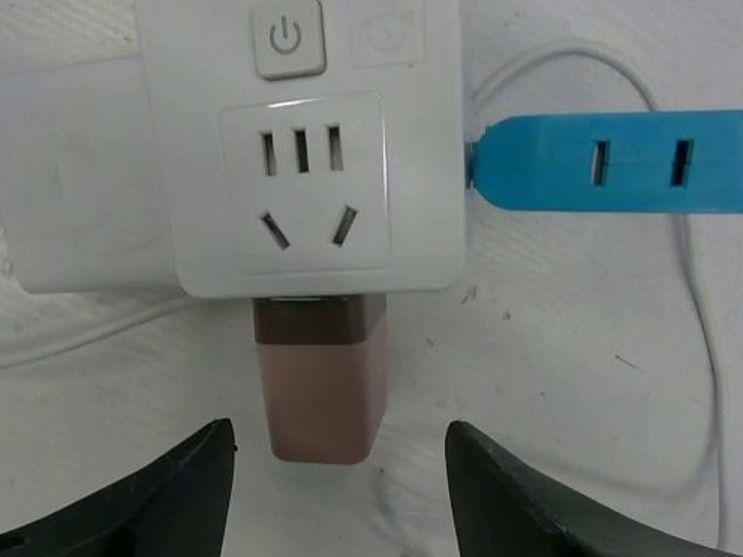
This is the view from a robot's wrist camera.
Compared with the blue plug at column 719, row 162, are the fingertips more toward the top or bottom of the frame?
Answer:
Bottom.
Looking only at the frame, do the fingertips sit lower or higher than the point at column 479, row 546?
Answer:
Higher.
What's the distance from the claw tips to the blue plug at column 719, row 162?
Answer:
0.097 meters.
